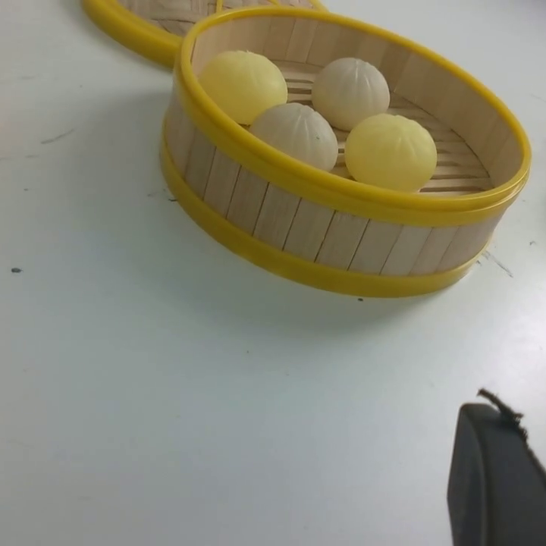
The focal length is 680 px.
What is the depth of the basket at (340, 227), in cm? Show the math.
True size ≈ 19.9 cm
Edge pixels: (170, 102), (508, 206)
Size in the image = √((508 - 170)² + (206 - 102)²) = 354 px
Distance from the camera = focal length × true size / size in the image = 680 × 19.9 / 354 = 38.2 cm
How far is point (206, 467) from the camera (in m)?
0.276
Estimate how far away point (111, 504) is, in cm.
25.5
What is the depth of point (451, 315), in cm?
38.9
